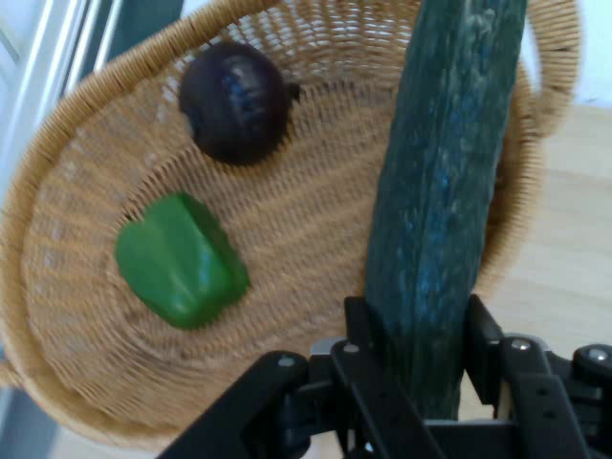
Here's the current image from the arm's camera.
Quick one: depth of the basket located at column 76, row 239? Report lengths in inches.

approximately 17.2 in

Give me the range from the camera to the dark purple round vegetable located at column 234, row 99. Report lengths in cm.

approximately 35.5 cm

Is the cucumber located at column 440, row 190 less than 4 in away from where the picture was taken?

no

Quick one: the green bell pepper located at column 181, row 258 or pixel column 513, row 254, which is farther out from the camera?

the green bell pepper located at column 181, row 258

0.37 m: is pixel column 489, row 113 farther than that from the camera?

no

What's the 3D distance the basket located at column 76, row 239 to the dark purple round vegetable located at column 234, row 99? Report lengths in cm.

approximately 17.5 cm

